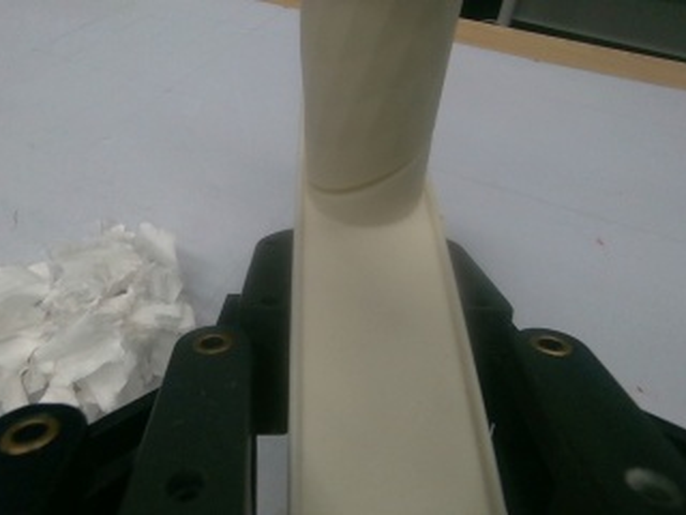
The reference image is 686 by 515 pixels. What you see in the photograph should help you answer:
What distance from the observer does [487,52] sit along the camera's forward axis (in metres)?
0.338

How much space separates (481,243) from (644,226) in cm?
8.0

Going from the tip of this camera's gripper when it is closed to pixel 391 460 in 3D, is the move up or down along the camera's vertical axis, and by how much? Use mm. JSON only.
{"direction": "down", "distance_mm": 20}

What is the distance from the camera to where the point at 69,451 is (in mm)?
54

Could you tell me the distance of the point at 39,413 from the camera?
59 mm

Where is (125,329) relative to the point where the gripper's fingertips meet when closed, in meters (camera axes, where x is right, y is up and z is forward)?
(-0.073, -0.017, 0.035)

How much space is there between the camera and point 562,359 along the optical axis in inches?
2.77

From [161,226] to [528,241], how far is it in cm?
16.5

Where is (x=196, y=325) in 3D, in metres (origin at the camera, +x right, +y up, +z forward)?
(-0.056, -0.026, 0.173)

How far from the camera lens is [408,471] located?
0.199ft

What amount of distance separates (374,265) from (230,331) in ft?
0.096

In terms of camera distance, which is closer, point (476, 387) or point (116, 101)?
point (476, 387)

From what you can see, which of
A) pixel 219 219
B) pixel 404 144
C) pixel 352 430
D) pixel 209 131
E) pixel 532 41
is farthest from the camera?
pixel 532 41

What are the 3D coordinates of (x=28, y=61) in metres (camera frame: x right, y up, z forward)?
(-0.215, 0.134, 0.304)

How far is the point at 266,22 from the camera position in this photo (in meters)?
0.358

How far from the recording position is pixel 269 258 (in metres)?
0.095

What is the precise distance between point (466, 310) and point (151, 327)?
119 millimetres

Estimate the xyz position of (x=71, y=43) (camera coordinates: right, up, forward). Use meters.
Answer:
(-0.195, 0.154, 0.322)

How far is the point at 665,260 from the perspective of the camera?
0.209 meters

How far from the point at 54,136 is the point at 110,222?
8.5 centimetres

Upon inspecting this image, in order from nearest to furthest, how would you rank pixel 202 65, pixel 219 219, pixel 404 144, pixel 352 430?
pixel 352 430, pixel 404 144, pixel 219 219, pixel 202 65

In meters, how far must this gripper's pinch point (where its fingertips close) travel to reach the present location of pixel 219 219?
0.117

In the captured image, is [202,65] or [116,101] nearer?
[116,101]

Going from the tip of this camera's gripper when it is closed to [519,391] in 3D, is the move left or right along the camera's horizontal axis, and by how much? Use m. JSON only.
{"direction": "right", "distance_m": 0.023}

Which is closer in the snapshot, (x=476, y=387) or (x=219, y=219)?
(x=476, y=387)

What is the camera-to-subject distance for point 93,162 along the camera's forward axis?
0.235 metres

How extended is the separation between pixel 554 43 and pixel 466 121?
0.181 meters
